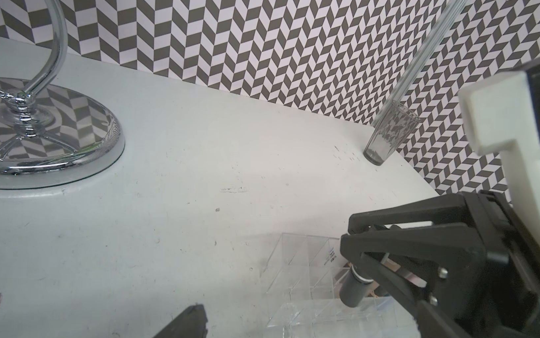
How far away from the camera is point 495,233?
0.101m

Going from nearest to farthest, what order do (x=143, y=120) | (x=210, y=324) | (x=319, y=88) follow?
(x=210, y=324) → (x=143, y=120) → (x=319, y=88)

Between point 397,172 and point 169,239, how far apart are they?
58.7 cm

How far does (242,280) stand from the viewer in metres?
0.233

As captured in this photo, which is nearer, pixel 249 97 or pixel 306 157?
pixel 306 157

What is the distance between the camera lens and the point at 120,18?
0.431 meters

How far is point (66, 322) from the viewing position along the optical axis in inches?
6.95

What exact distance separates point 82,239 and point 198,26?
400 millimetres

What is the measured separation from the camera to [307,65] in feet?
1.916

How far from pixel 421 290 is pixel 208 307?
179 mm

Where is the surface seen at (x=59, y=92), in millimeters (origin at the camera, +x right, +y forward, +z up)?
(-258, 327, 87)

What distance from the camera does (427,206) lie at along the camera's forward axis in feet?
0.467

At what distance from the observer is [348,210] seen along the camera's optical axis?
1.251ft

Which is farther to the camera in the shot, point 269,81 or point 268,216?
point 269,81

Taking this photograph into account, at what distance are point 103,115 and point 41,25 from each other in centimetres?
21.0

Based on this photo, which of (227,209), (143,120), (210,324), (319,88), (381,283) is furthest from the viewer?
(319,88)

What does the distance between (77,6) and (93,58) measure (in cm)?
6.9

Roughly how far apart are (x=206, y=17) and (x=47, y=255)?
428mm

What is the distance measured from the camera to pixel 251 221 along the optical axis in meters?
0.295

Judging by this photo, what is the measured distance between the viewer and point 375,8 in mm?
542

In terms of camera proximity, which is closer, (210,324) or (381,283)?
(381,283)

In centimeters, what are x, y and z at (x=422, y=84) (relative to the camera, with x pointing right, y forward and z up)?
(50.4, 68.5, 26.1)

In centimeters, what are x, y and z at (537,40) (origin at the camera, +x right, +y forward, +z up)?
(63.1, 45.8, 29.0)
